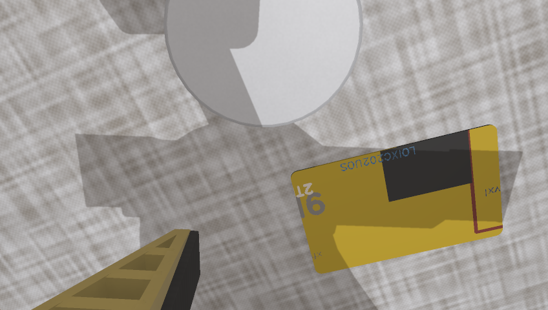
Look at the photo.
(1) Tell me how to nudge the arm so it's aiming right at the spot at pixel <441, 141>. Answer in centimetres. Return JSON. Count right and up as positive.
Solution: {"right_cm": 3.4, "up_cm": 0.6}
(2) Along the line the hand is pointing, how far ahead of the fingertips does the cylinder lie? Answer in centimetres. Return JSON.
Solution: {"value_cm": 2.3}
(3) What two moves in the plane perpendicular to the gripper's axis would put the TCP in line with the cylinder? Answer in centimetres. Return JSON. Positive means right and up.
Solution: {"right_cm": -3.6, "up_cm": 4.8}
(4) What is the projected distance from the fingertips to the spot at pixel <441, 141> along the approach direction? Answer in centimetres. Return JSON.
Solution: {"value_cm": 7.1}
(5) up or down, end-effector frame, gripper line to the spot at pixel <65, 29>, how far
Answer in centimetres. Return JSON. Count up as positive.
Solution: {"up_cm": 5.0}
